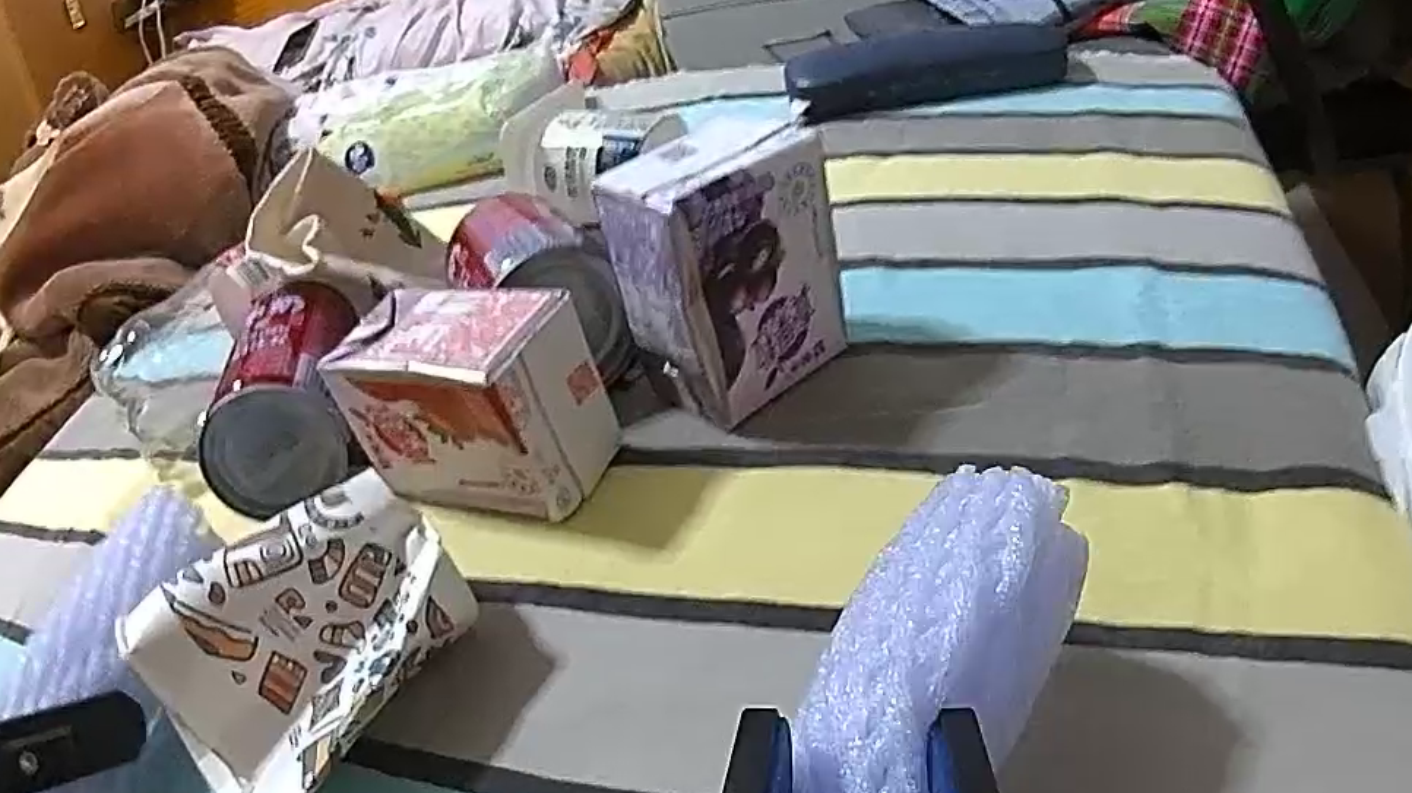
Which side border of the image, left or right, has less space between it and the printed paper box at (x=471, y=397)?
left
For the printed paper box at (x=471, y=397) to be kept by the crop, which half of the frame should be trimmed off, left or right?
right
